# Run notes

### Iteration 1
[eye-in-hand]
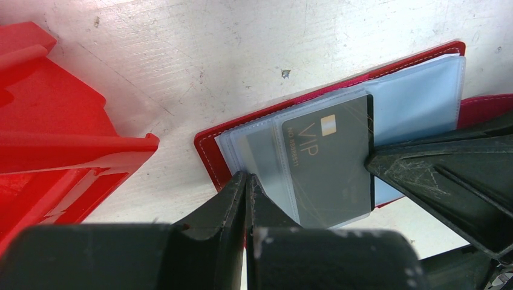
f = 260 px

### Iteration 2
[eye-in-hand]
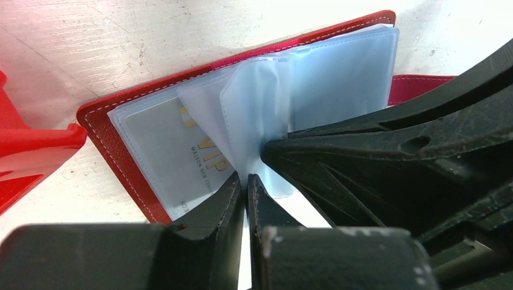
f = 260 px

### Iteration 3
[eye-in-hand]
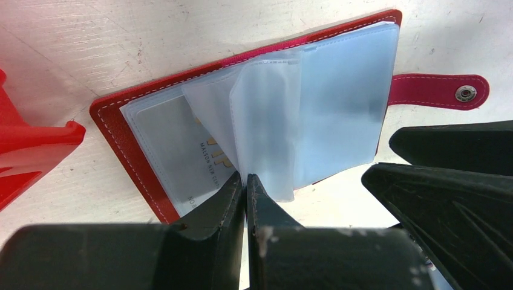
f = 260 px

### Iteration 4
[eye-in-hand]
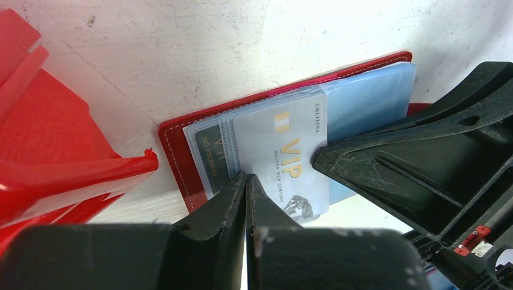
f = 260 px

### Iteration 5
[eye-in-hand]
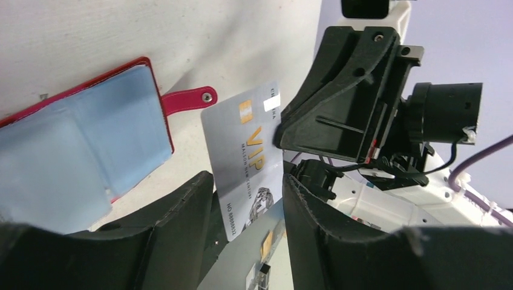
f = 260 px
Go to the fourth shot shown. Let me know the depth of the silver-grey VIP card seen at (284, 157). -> In camera coordinates, the silver-grey VIP card seen at (284, 157) has a depth of 6.2 in.
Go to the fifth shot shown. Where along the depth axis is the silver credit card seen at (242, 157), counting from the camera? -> Measured from the camera, the silver credit card seen at (242, 157) is 5.9 in away.
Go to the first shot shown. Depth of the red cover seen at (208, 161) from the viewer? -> The red cover seen at (208, 161) sits 5.9 in from the camera.
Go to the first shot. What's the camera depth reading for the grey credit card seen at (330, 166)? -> The depth of the grey credit card seen at (330, 166) is 6.3 in.
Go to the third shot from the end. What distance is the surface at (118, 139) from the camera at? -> The surface at (118, 139) appears at a camera distance of 4.7 in.
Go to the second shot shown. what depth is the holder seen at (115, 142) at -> Seen from the camera, the holder seen at (115, 142) lies at a depth of 4.7 in.
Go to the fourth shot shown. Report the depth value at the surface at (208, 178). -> From the lens, the surface at (208, 178) is about 5.7 in away.
